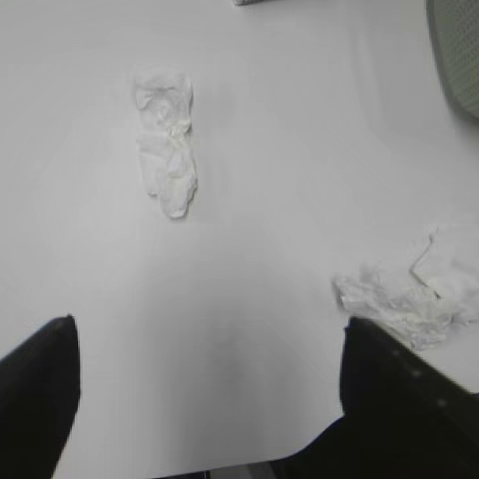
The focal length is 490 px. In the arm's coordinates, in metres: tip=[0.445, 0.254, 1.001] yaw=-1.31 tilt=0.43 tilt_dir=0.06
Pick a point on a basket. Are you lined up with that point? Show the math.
Basket: at (478, 60)
Going straight down, the gripper lands at: (175, 284)
Offset right in the picture ≈ 0.186 m
Offset up in the picture ≈ 0.145 m
Picture right, in the arm's axes = (cos(yaw), sin(yaw)) = (cos(-1.31), sin(-1.31)) = (0.258, -0.966)
Picture up, in the arm's axes = (-sin(yaw), cos(yaw)) = (0.966, 0.258)
Move = offset right * picture right + offset up * picture up = 0.186 * (0.258, -0.966) + 0.145 * (0.966, 0.258) = (0.188, -0.142) m
New position = tip + move = (0.445, 0.254) + (0.188, -0.142) = (0.633, 0.112) m
Distance to move = sqrt(0.188^2 + (-0.142)^2) = 0.236 m
Lined up (within 0.02 m)? 0.236 >= 0.02, so no
